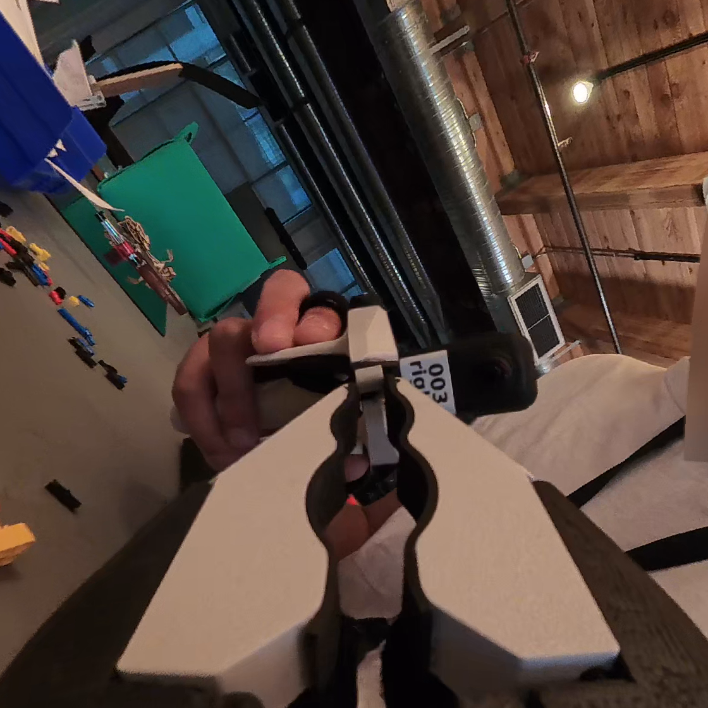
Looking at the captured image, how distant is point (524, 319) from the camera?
4108mm

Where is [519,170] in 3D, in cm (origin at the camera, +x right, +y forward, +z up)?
(141.7, 453.0, 147.4)

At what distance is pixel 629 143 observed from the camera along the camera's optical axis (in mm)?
3442

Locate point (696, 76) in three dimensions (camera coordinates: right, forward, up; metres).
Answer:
(1.810, 2.853, 1.410)

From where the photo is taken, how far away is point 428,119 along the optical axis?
147.77 inches

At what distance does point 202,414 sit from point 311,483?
17.2 centimetres

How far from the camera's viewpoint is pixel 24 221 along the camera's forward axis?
525mm

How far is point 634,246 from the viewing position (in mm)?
3761

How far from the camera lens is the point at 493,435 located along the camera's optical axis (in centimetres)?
40.9

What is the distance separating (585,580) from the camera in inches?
2.74

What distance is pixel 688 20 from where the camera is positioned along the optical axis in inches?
108.52

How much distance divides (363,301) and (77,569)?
164 millimetres

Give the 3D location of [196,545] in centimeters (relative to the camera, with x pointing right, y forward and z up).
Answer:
(-2.5, 7.9, -3.1)

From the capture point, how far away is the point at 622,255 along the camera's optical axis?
153.22 inches
